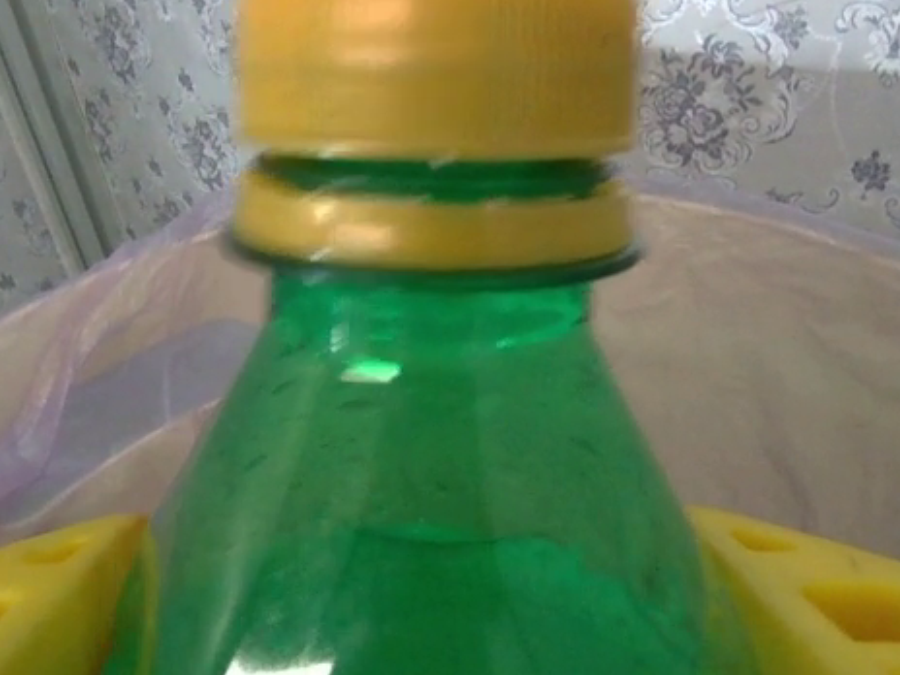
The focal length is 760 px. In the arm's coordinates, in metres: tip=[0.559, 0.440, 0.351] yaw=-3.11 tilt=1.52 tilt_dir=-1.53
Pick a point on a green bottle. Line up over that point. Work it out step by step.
Green bottle: pixel (423, 522)
Going straight down, the gripper lands at: (406, 547)
Error right in the picture ≈ 0.003 m
Error up in the picture ≈ -0.017 m, after correcting for the viewing angle (in raw pixels, the point is above the landing spot)
Picture right, in the arm's axes = (cos(yaw), sin(yaw)) = (cos(-3.11), sin(-3.11)) = (-1.000, -0.032)
Picture up, in the arm's axes = (-sin(yaw), cos(yaw)) = (0.032, -1.000)
Move = error right · picture right + error up · picture up = 0.003 · (-1.000, -0.032) + (-0.017) · (0.032, -1.000) = (-0.004, 0.017) m
Target = tip + move = (0.559, 0.440) + (-0.004, 0.017) = (0.555, 0.457) m
Length of the move = √((-0.004)² + 0.017²) = 0.017 m
Already lined up (within 0.02 m)? 0.017 < 0.02, so yes
